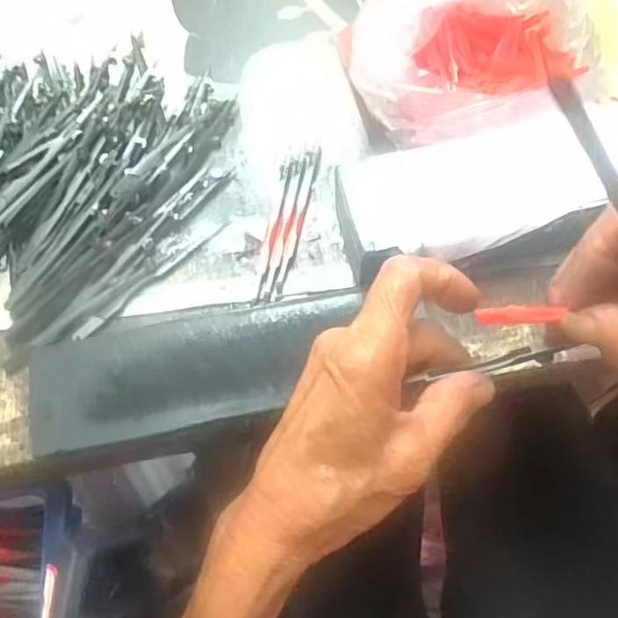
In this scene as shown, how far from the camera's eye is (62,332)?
1.104ft

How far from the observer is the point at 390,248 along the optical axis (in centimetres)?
30.8

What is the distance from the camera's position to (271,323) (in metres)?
0.33

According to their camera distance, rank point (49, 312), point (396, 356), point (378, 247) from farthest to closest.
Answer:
point (49, 312)
point (378, 247)
point (396, 356)

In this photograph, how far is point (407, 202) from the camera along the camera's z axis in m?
0.32

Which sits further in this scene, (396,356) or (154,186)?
(154,186)

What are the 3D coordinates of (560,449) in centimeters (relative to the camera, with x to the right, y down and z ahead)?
(19.6, 11.0, 47.4)

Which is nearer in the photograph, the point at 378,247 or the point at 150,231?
the point at 378,247

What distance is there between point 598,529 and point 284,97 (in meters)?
0.39

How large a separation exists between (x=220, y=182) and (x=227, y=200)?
14 millimetres

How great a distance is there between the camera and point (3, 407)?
32.8 cm

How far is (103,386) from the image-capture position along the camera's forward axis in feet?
1.04

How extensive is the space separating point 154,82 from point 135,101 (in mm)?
27

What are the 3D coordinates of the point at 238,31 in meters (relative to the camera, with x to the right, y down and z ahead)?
(-0.050, -0.197, 0.431)

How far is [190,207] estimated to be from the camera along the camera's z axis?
0.37m

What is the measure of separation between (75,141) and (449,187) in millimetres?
217

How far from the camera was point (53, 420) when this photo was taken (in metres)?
0.32

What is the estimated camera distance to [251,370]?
1.041ft

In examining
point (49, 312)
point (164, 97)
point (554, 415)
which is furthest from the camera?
point (554, 415)

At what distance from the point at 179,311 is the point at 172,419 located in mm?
66

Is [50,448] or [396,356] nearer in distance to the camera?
[396,356]

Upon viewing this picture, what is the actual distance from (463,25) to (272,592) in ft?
1.09

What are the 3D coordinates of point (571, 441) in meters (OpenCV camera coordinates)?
(0.204, 0.103, 0.473)
